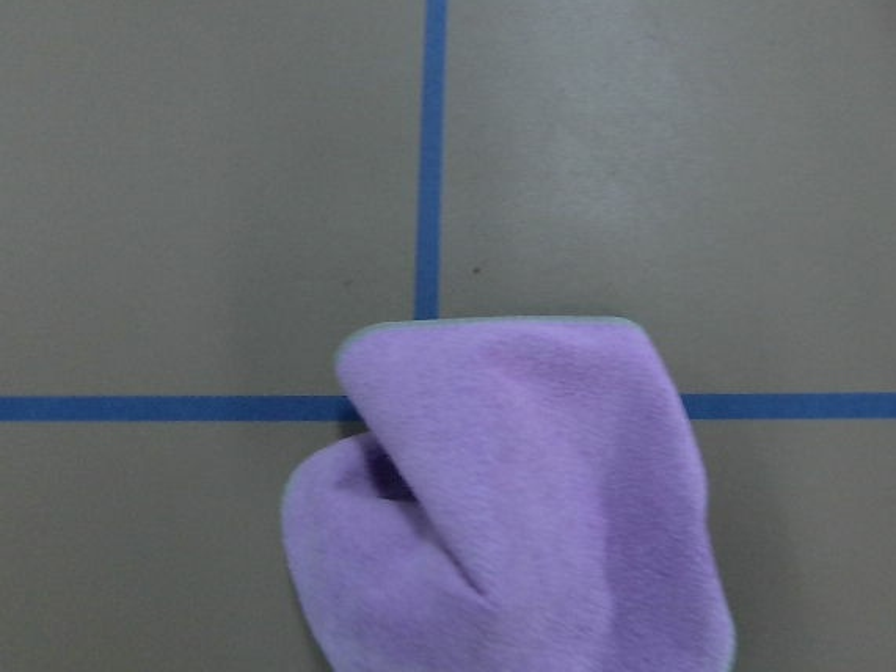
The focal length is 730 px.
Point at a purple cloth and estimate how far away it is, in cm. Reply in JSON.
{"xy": [510, 523], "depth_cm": 20.5}
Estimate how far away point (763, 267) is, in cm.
30.0
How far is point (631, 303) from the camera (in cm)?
29.7
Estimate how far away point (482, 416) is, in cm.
21.8
